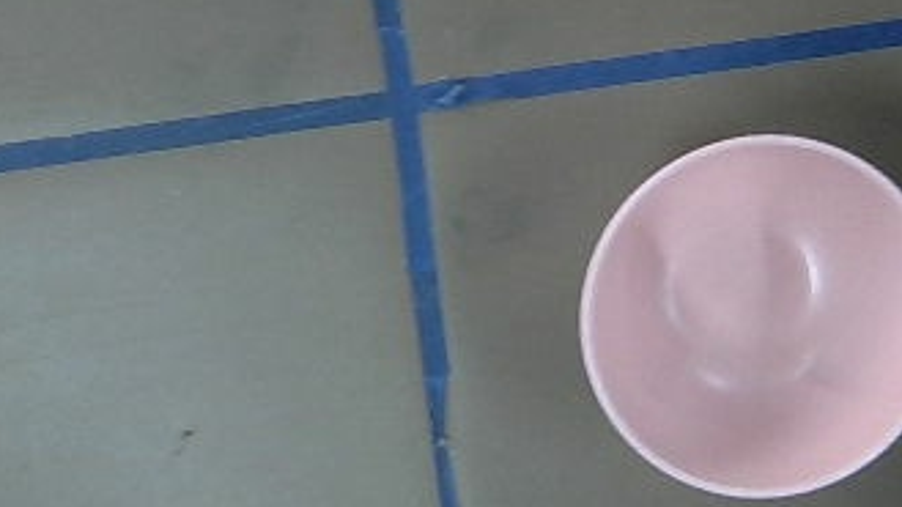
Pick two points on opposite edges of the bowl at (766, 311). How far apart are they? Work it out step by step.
Real size: about 11.9 cm
Edge pixels: (764, 135), (764, 497)
Size in pixels = 497 - 135 = 362 px
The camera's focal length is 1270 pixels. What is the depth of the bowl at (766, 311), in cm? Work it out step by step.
Distance from the camera = focal length * real size / size in pixels = 1270 * 11.9 / 362 = 41.7 cm
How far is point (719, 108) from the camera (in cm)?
46.0
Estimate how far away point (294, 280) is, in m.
0.46
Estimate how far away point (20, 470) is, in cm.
45.9
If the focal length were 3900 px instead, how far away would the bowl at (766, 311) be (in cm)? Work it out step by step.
Distance from the camera = focal length * real size / size in pixels = 3900 * 11.9 / 362 = 128.2 cm
